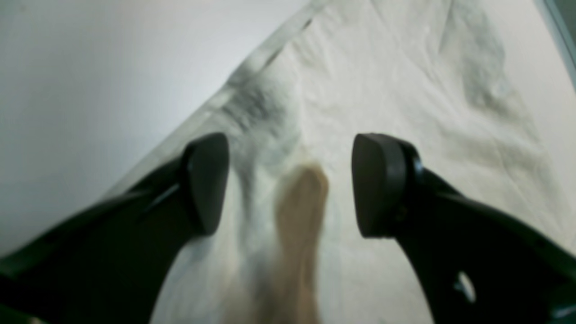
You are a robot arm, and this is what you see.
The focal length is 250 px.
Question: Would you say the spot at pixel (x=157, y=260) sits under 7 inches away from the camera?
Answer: Yes.

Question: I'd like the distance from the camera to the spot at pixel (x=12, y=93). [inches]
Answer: Roughly 3.5 inches.

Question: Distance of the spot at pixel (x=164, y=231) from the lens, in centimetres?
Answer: Roughly 7.1 centimetres.

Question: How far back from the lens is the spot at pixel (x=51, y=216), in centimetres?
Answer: Roughly 8.9 centimetres.

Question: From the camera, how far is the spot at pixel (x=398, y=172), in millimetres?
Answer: Roughly 73 millimetres.

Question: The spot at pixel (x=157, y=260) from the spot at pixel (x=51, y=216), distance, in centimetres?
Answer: Roughly 5.6 centimetres.

